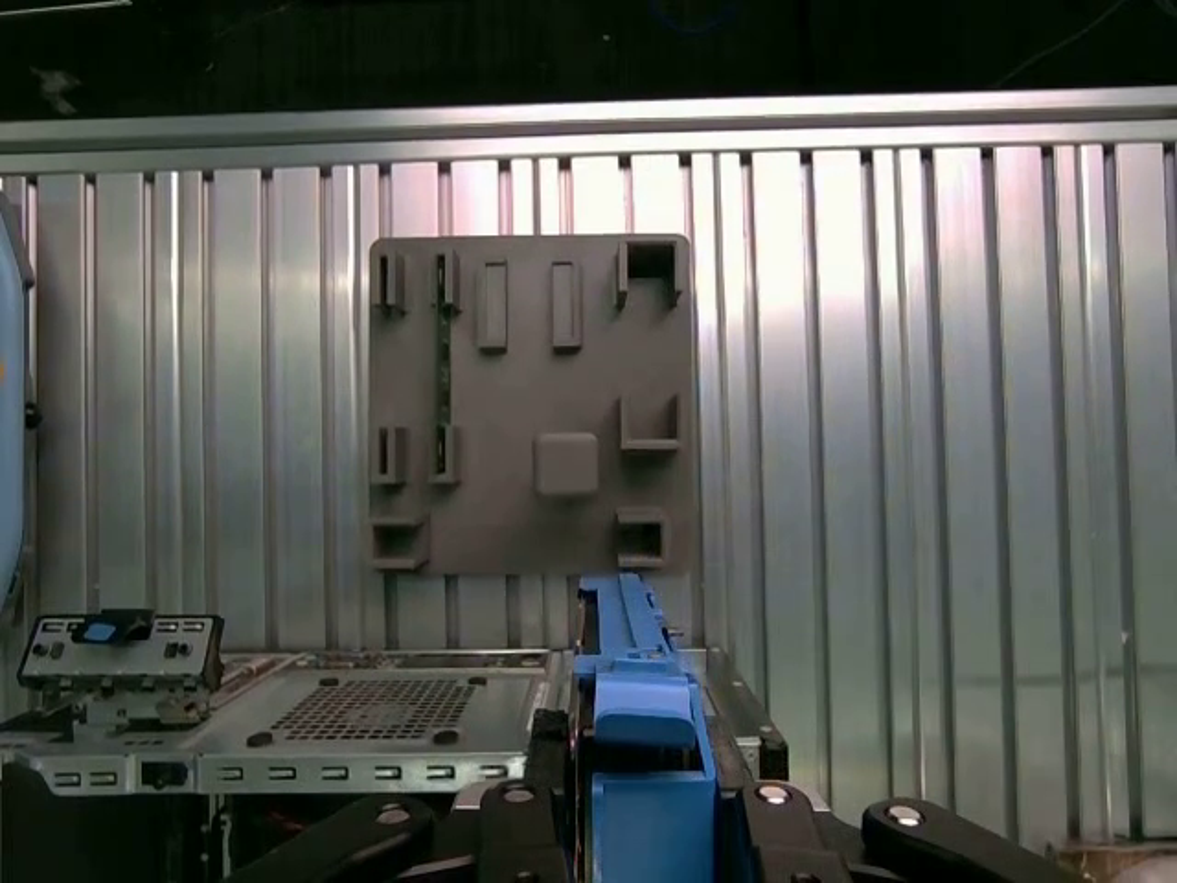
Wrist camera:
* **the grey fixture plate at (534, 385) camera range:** 464 mm
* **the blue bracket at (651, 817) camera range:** 118 mm
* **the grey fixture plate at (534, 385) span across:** 207 mm
